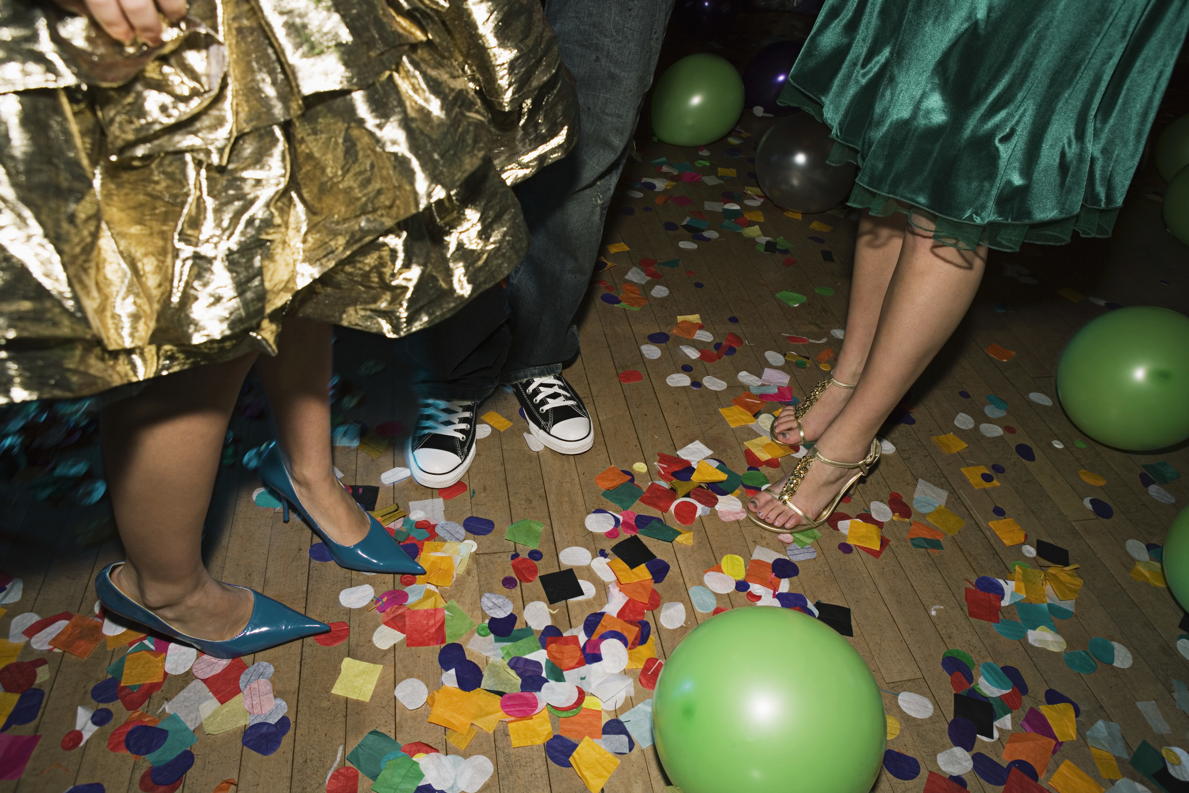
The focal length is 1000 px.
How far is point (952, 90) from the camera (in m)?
1.196
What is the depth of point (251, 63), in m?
0.861
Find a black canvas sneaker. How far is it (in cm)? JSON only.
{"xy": [441, 442], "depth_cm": 147.1}
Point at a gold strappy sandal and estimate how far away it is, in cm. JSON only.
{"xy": [832, 503], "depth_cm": 147.2}
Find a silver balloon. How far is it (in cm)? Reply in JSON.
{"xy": [801, 165], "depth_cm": 211.0}
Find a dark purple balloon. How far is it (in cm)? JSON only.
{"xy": [769, 77], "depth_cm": 252.8}
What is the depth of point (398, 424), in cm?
154.9
